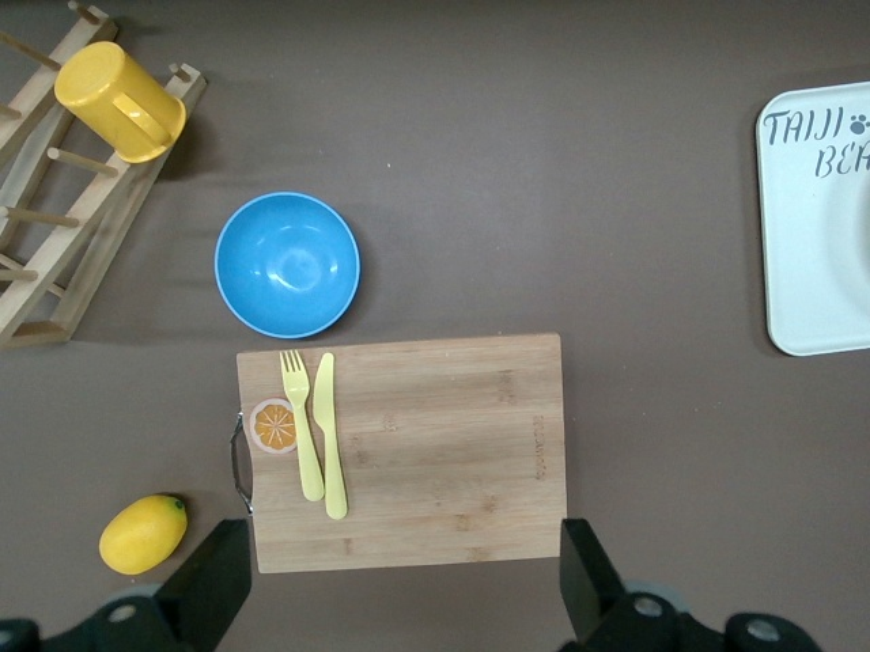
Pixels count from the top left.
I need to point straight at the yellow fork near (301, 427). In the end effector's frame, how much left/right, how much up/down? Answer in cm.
Go 13.1 cm left and 6.7 cm down.
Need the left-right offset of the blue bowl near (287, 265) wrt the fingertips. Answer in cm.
14.2 cm left, approximately.
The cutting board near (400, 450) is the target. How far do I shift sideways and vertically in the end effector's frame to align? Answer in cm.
It's 3.0 cm left and 9.2 cm down.
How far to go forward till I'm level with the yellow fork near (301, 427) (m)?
The yellow fork near (301, 427) is 0.366 m ahead.
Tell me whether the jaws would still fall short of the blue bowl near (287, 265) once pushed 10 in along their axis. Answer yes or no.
yes
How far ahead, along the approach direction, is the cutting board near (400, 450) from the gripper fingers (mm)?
It's 371 mm.
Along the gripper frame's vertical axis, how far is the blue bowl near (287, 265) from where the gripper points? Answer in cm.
Shift 9.7 cm up.
